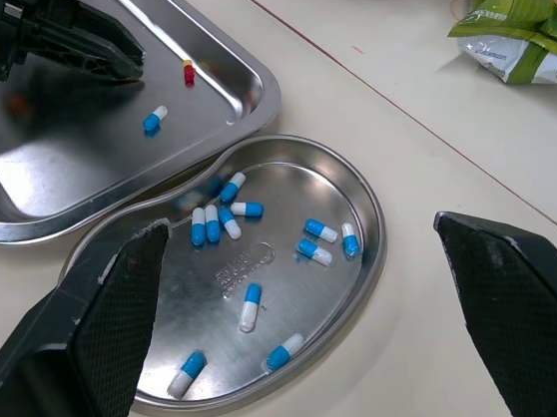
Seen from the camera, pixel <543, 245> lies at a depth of 7.2 centimetres.
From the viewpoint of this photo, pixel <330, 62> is 32.4 centimetres away.
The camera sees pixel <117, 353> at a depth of 6.8 centimetres.
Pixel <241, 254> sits 21.4 centimetres from the camera.
